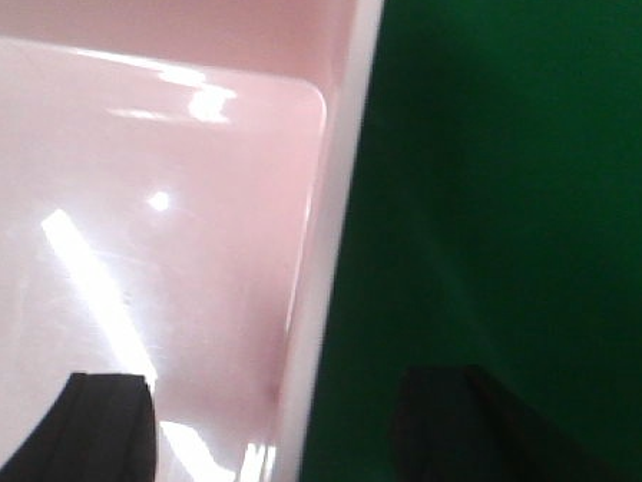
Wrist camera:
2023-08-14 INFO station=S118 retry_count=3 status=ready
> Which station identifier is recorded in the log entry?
S118
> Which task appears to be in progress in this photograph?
Possibly grasping a pink container's rim
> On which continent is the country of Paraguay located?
Paraguay is located in South America.
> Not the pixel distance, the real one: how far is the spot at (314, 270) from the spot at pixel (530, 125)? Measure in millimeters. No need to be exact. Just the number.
125
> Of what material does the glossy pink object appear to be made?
Smooth plastic
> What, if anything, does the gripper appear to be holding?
Nothing visibly gripped
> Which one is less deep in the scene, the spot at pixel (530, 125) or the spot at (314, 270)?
spot at (314, 270)
